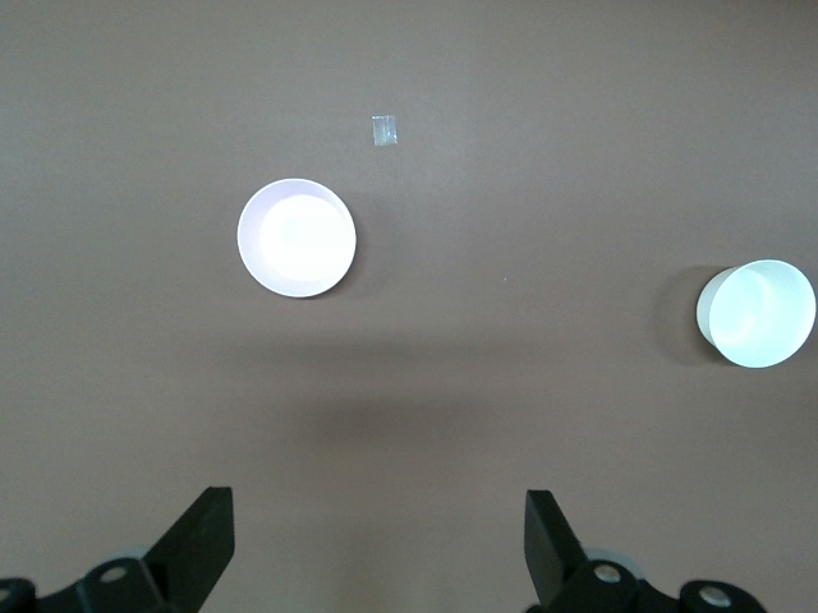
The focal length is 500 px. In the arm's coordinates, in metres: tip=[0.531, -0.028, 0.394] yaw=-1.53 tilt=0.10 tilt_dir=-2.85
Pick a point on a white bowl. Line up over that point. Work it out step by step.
White bowl: at (297, 229)
Going straight down, the gripper lands at: (394, 300)
Gap right in the picture ≈ -0.105 m
Gap up in the picture ≈ 0.080 m
Picture right, in the arm's axes = (cos(yaw), sin(yaw)) = (cos(-1.53), sin(-1.53)) = (0.041, -0.999)
Picture up, in the arm's axes = (-sin(yaw), cos(yaw)) = (0.999, 0.041)
Move = gap right · picture right + gap up · picture up = -0.105 · (0.041, -0.999) + 0.080 · (0.999, 0.041) = (0.076, 0.108) m
Target = tip + move = (0.531, -0.028) + (0.076, 0.108) = (0.607, 0.080) m
Distance to move = √(0.076² + 0.108²) = 0.132 m
Lined up already (within 0.02 m)? 0.132 ≥ 0.02, so no
